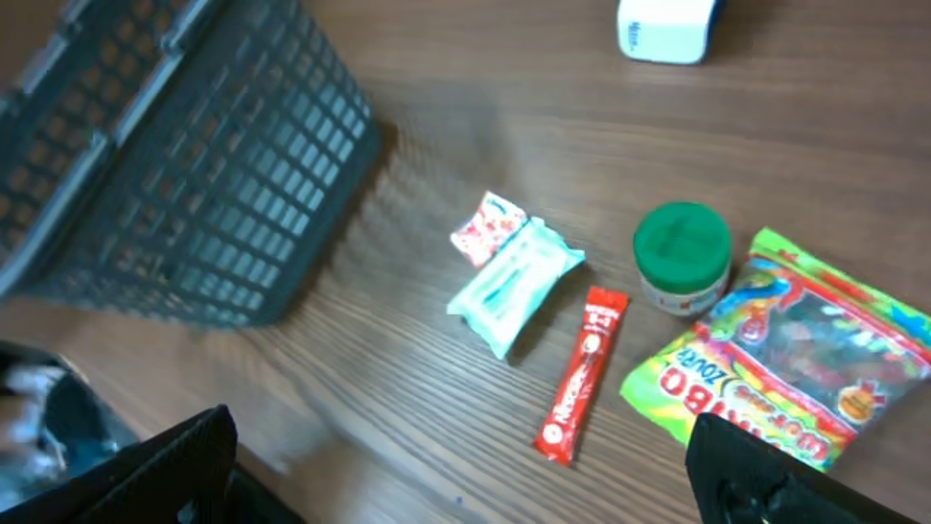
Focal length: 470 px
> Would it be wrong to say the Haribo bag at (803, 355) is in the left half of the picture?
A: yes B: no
A
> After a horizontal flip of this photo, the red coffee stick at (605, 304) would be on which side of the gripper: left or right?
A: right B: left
B
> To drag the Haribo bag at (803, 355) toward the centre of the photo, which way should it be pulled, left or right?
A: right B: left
B
